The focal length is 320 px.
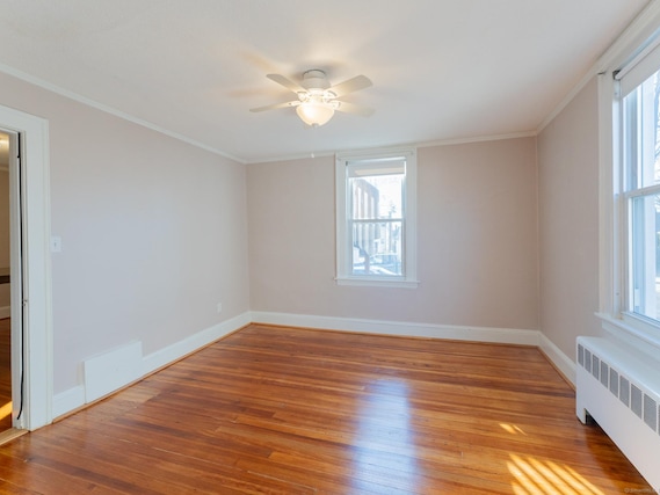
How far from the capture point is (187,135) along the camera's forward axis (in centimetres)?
348

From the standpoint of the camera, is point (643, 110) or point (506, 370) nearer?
point (643, 110)

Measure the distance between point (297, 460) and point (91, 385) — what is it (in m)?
1.84

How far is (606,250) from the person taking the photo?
7.57ft

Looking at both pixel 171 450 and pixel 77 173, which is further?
pixel 77 173

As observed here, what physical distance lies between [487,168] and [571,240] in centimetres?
135

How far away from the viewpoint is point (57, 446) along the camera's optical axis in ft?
6.43

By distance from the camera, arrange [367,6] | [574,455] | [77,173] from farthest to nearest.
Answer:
[77,173], [574,455], [367,6]

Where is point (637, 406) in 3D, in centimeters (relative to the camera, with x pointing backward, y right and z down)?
(-167, 151, 78)

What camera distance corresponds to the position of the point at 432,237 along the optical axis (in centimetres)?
409

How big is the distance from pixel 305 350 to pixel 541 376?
2300 mm

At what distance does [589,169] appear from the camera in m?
2.51

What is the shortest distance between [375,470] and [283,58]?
8.22 feet

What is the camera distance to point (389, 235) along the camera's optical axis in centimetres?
433

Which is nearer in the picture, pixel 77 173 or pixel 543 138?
pixel 77 173

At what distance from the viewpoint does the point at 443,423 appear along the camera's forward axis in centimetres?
226

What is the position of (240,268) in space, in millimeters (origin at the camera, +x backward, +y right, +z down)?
(-4657, -1317, 307)

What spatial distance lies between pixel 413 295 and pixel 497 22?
3.02 m

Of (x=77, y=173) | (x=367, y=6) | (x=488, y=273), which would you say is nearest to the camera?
(x=367, y=6)

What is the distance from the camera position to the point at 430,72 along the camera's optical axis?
2.30 m

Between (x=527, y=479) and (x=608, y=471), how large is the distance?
0.46m

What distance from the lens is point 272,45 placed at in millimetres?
1889

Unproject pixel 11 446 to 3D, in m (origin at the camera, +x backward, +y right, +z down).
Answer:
(-1.95, -2.03, 1.27)
